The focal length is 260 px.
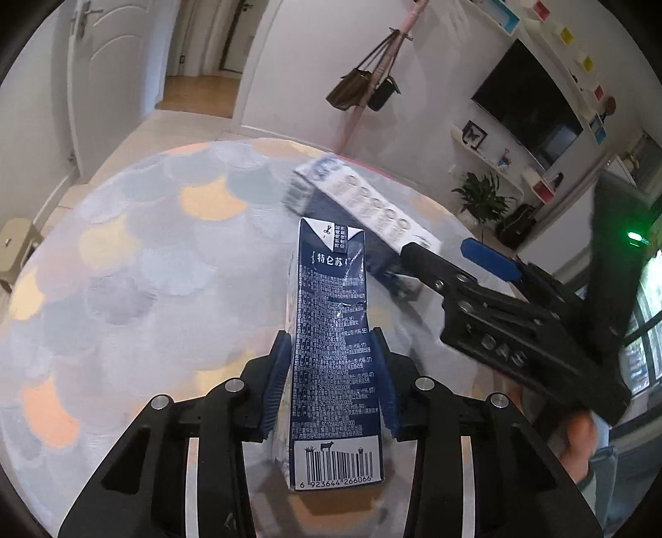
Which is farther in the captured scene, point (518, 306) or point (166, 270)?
point (166, 270)

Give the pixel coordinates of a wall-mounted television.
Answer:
(530, 99)

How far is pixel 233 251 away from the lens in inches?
6.94

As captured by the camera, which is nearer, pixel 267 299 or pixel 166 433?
pixel 166 433

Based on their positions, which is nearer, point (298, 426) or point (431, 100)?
point (298, 426)

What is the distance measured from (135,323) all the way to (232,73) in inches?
128.28

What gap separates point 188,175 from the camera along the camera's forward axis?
7.61 inches

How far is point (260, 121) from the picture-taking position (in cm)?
143.3

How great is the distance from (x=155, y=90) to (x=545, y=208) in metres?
3.76

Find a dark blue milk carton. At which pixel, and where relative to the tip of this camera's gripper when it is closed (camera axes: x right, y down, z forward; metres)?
(331, 344), offset (0.001, -0.004, -0.021)

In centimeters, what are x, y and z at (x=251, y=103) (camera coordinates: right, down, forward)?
(-50.8, -109.8, 131.4)

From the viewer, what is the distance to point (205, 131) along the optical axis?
1.39 m

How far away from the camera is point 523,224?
200.7cm

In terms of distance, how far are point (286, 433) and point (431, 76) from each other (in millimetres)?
1771

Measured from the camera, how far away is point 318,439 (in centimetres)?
8.3

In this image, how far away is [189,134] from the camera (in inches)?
52.08

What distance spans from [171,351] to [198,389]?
0.03 meters

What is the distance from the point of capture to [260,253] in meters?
0.18

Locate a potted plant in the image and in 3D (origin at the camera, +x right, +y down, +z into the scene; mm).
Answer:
[482, 199], at (1154, -567, 1629)

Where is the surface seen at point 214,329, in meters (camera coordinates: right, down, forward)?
(-0.073, 0.035, 0.145)
